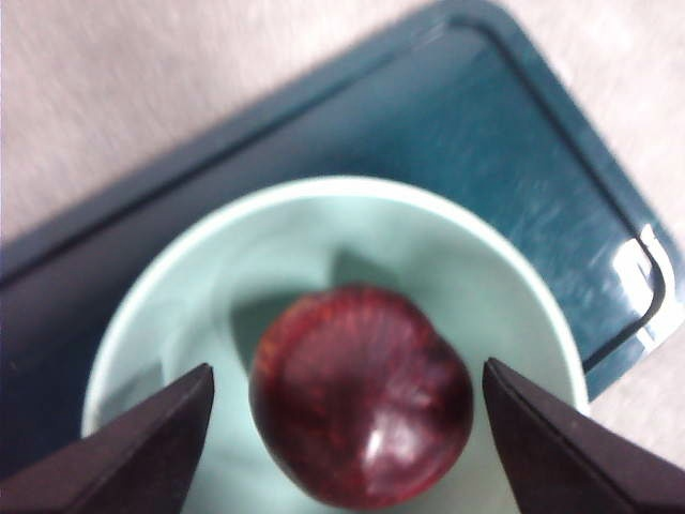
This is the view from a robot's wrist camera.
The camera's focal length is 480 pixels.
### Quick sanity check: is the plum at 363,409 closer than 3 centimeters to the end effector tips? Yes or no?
Yes

